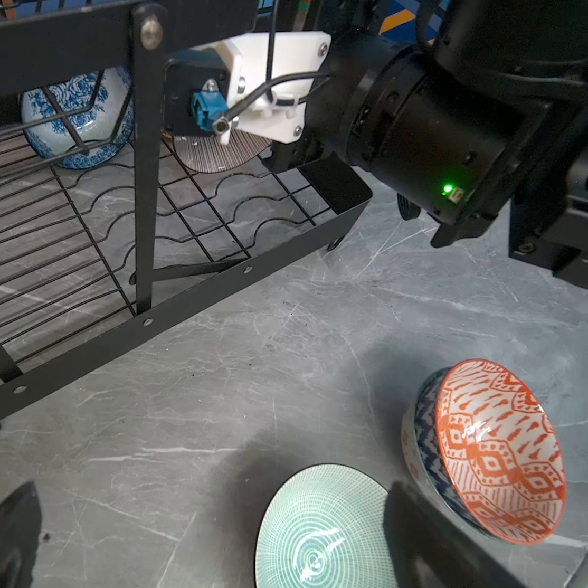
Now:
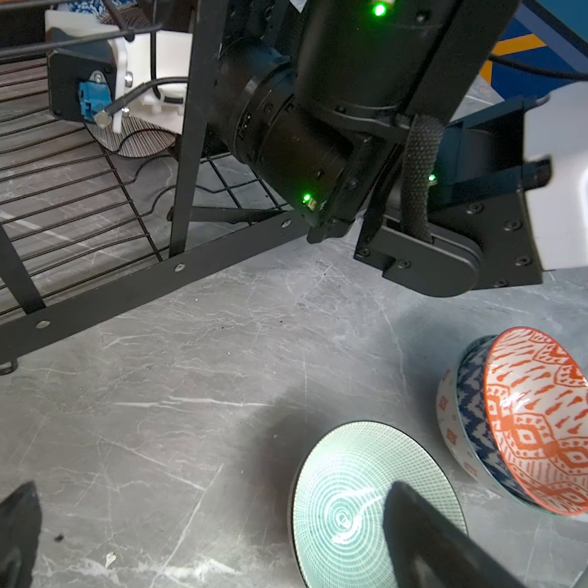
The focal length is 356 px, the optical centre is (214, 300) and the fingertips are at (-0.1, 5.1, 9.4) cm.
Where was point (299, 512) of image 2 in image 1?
[268, 559]
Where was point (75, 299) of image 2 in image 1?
[51, 362]
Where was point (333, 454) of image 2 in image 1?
[299, 496]
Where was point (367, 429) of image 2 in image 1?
[328, 472]
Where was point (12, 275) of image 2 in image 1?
out of view
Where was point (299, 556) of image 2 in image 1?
out of view
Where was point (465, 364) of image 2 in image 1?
[422, 399]
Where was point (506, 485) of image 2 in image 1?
[465, 518]
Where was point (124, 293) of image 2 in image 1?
[97, 351]
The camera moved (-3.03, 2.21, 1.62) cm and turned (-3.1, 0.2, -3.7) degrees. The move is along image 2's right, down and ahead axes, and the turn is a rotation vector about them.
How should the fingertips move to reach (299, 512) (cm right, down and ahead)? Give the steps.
Same point in image 1: (268, 559)
Lens distortion: small
Corrected for the turn = (268, 559) rotated by (3.1, -0.2, 3.7) degrees = (249, 533)
Parallax in x = 249 − 299 = -50 px
Pixels from centre = 249 − 214 = 35 px
Depth = (focal length × move right − pixels from centre × move ahead) ÷ parallax = (356 × (-3.03) − 35 × 1.62) ÷ (-50) = (-1078.68 − 56.7) ÷ (-50) = -1135.38 ÷ (-50) = 22.7 cm
Right of the camera ≈ 5.4 cm
Down from the camera ≈ 12.7 cm
Offset = (right, down, depth) − fingertips = (5.4, 12.7, 22.7) − (-0.1, 5.1, 9.4) = (5.5, 7.6, 13.3) cm
Between the fingers? no
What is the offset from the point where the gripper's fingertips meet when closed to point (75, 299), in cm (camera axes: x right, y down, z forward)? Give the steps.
Same point in image 1: (51, 362)
Lens distortion: small, but non-square pixels can throw off triangulation
Depth ≈ 22.5 cm
Right of the camera = (x − centre x) × depth ÷ focal length = (75 − 214) × 22.5 ÷ 356 = -8.8 cm
Down from the camera = (y − centre y) × depth ÷ focal length = (299 − 300) × 22.5 ÷ 356 = -0.1 cm
Offset = (right, down, depth) − fingertips = (-8.8, -0.1, 22.5) − (-0.1, 5.1, 9.4) = (-8.7, -5.2, 13.1) cm
Between the fingers? no
